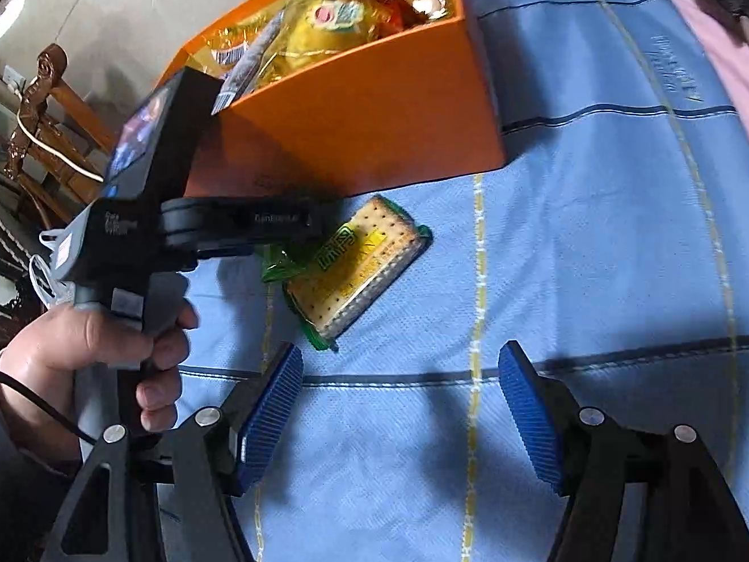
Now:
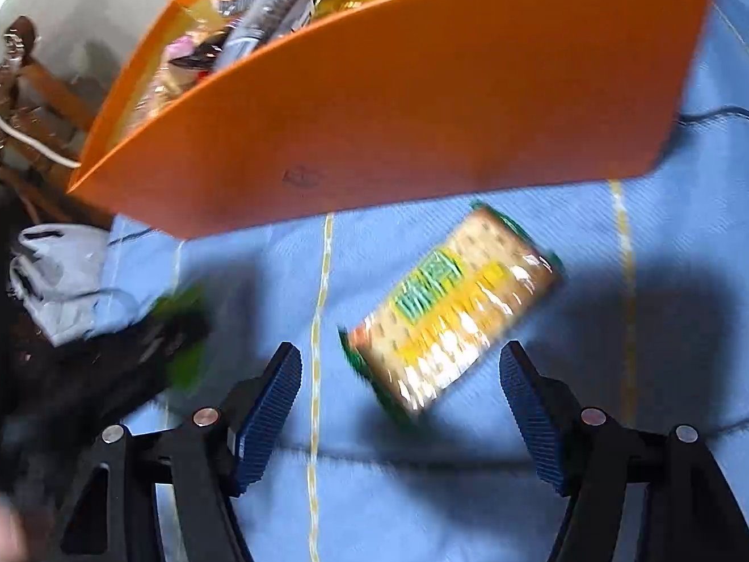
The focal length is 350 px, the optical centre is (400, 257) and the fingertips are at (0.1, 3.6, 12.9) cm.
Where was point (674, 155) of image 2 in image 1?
[530, 151]
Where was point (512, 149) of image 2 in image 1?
[397, 160]
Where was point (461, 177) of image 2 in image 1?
[366, 180]
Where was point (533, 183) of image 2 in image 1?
[418, 180]
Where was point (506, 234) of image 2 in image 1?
[388, 213]
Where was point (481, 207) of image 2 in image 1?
[376, 197]
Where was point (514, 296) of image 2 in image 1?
[388, 252]
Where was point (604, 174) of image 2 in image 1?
[468, 170]
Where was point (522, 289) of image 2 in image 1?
[395, 247]
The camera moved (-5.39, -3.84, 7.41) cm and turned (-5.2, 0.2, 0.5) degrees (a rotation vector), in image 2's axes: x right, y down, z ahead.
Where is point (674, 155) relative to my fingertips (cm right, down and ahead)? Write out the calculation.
Same point in image 1: (530, 151)
Lens distortion: too large to triangulate
Depth by eye ≈ 13.3 cm
Right of the camera ≈ 14.1 cm
Down from the camera ≈ -5.2 cm
From the fingertips = (right, down, depth) − fingertips = (14.1, -5.2, 13.3) − (0.1, 3.6, 12.9) = (14.0, -8.8, 0.4) cm
Is that point where the fingertips would close? no
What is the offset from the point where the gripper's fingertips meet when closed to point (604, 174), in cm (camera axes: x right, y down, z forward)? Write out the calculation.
Same point in image 1: (468, 170)
Lens distortion: too large to triangulate
Depth by eye ≈ 13.6 cm
Right of the camera ≈ 9.2 cm
Down from the camera ≈ -3.7 cm
From the fingertips = (right, down, depth) − fingertips = (9.2, -3.7, 13.6) − (0.1, 3.6, 12.9) = (9.1, -7.3, 0.7) cm
Is that point where the fingertips would close? no
